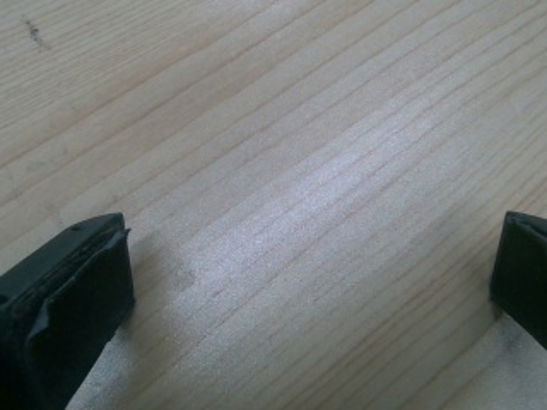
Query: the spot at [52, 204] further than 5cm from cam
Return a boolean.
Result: True
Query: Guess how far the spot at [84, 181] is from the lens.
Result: 10.9cm
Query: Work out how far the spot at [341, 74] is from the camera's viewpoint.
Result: 12.2cm
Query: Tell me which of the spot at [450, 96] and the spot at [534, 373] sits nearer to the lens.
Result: The spot at [534, 373]
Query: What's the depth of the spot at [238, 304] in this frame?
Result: 9.8cm
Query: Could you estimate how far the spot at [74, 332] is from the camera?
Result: 6.5cm
